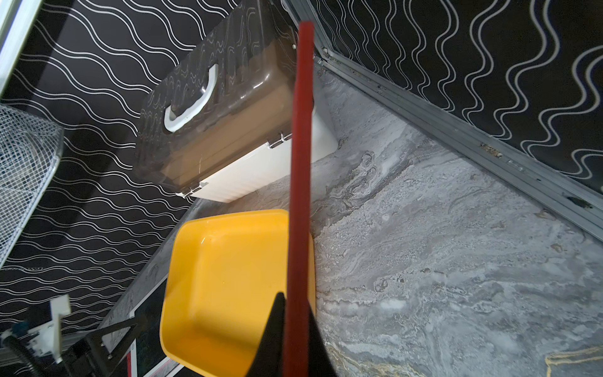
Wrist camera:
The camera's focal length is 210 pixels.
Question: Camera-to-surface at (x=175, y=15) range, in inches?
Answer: 15.1

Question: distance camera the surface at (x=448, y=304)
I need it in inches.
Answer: 10.3

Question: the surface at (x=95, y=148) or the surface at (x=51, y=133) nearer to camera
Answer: surface at (x=51, y=133)

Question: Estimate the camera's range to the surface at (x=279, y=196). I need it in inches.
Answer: 17.9

